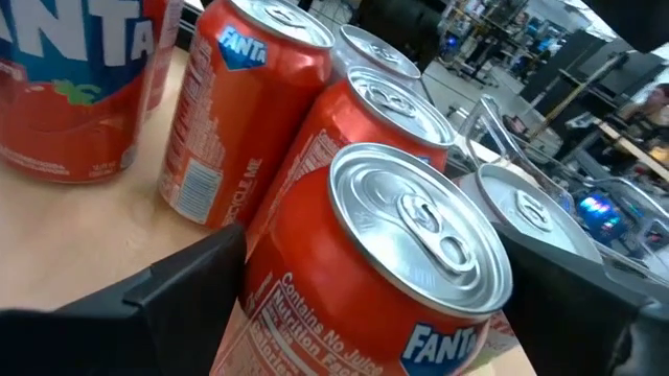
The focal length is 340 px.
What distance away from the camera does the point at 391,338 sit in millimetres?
70

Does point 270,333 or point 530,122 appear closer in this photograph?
point 270,333

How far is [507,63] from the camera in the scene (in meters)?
3.925

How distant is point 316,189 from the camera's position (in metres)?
0.085

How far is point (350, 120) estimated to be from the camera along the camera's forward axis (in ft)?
0.423

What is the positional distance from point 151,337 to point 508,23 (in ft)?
15.129

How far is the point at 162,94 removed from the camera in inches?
10.73

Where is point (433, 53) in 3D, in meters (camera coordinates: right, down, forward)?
(0.099, -0.130, 0.333)

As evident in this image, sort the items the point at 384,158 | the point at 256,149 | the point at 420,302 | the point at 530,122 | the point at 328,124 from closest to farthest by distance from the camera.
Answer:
the point at 420,302 → the point at 384,158 → the point at 328,124 → the point at 256,149 → the point at 530,122

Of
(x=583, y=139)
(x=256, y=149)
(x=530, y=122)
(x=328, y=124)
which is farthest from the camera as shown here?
(x=530, y=122)

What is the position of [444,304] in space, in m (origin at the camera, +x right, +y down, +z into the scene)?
(0.023, 0.024, 0.068)

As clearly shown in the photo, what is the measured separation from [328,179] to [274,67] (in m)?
0.077

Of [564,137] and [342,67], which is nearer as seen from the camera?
[342,67]

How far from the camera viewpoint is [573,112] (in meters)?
3.081

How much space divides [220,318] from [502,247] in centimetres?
7.7

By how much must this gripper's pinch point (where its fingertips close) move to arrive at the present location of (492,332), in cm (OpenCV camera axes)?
(4.7, 3.4, 1.1)

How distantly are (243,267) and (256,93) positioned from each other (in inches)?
2.97

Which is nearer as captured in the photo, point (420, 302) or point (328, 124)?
point (420, 302)

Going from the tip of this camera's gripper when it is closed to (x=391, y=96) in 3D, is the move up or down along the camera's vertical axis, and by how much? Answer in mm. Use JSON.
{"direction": "up", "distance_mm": 56}

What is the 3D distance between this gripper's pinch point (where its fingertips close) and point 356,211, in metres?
0.034

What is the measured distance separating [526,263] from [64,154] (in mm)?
198

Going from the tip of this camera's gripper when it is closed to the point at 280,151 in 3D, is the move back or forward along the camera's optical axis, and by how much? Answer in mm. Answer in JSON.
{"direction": "forward", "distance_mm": 57}

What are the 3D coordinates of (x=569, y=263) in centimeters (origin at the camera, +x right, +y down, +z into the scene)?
(5.4, 1.8, 7.7)

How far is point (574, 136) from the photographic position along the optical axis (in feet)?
9.964

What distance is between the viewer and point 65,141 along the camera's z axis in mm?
158

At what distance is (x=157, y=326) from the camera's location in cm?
6.2

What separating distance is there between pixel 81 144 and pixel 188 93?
0.060m
